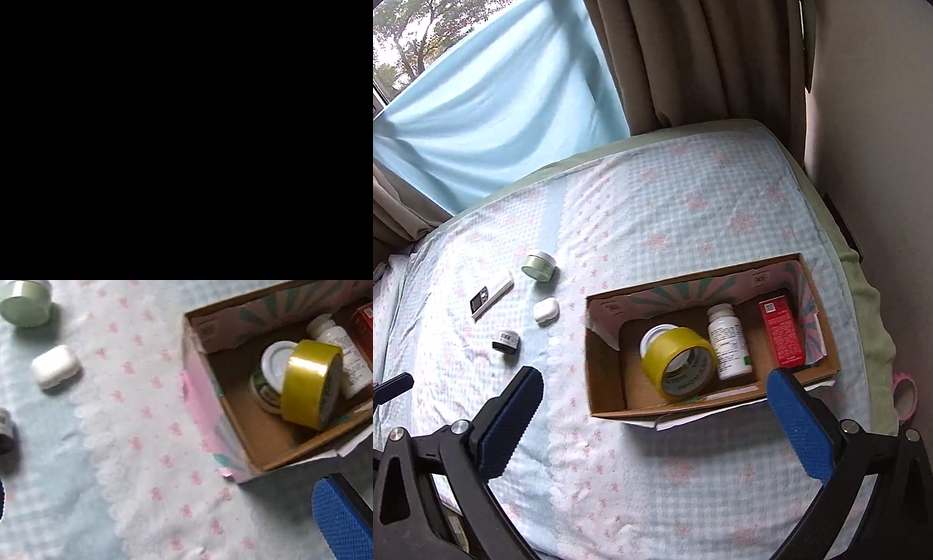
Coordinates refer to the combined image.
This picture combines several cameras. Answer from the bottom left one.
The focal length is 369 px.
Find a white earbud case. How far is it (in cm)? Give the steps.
Pixel: (55, 367)
Edges: (35, 379), (76, 355)
Apparent size = √((76 − 35)² + (379 − 355)²) = 48 px
Physical size ≈ 5.9 cm
Distance = focal length × physical size / apparent size = 369 × 5.9 / 48 = 45.4 cm
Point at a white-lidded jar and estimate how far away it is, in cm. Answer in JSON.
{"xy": [273, 363], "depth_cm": 39.0}
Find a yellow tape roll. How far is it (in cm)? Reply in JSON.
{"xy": [312, 384], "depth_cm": 34.4}
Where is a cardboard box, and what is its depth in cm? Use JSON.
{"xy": [222, 417], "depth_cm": 33.5}
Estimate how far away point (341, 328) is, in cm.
42.7
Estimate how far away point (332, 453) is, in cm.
31.5
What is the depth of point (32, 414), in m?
0.42
